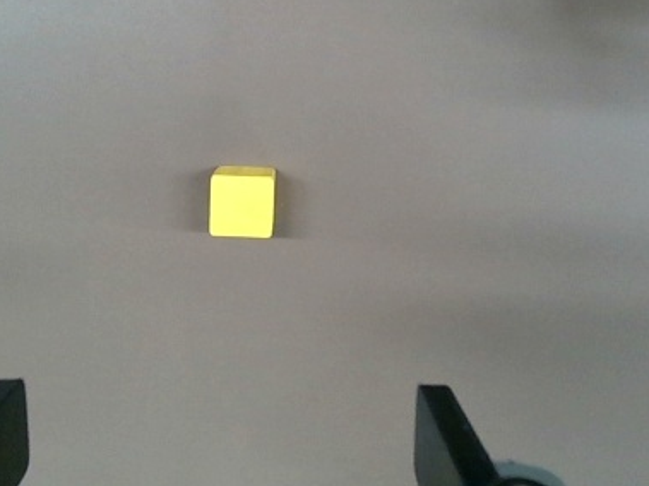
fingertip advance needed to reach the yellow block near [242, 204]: 13.9in
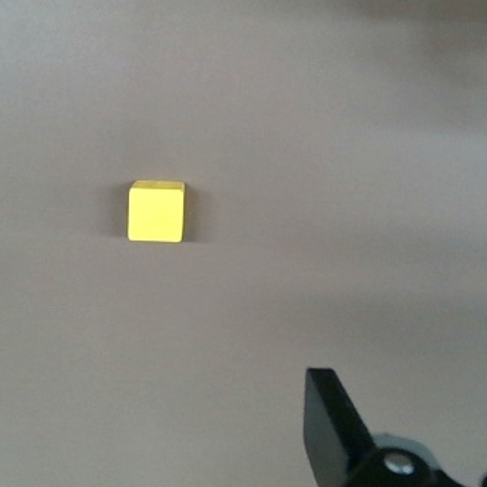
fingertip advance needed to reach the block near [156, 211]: 13.9in
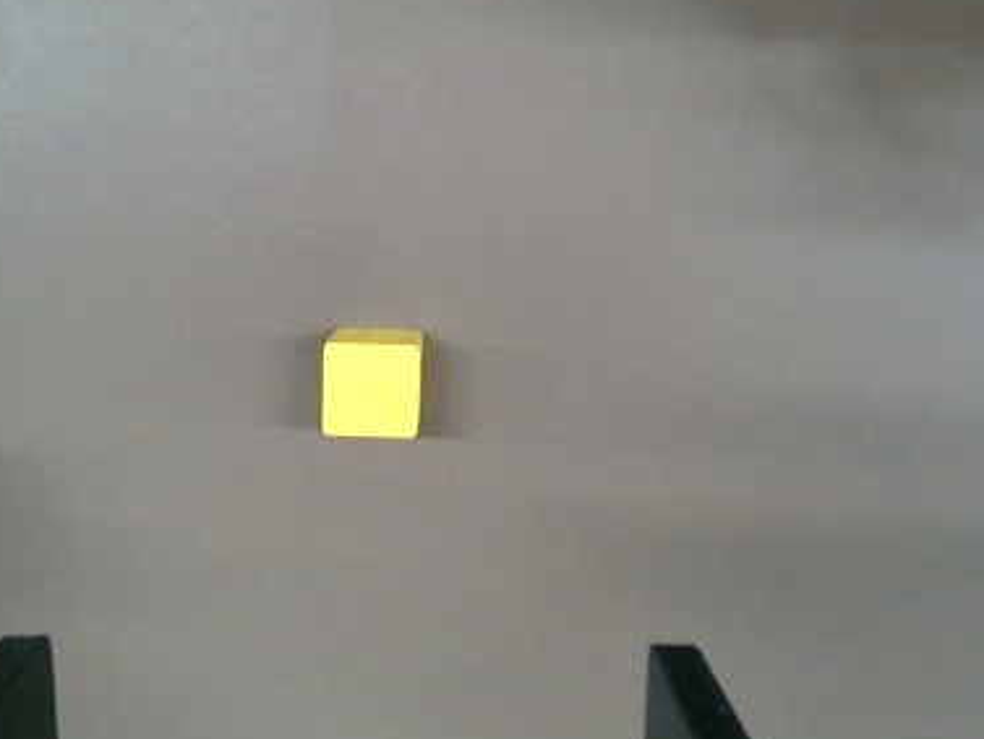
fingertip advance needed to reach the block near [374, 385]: 13.9in
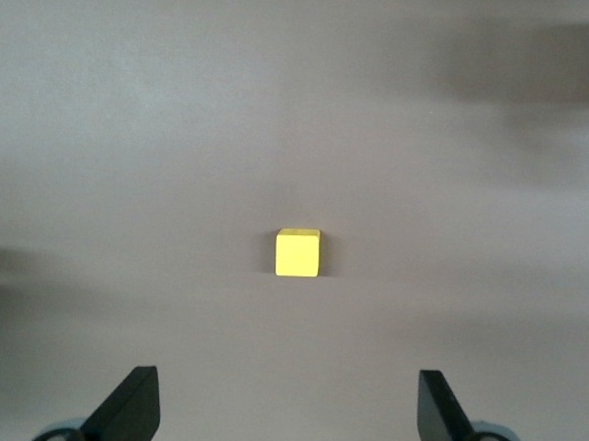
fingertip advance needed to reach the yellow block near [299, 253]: 13.9in
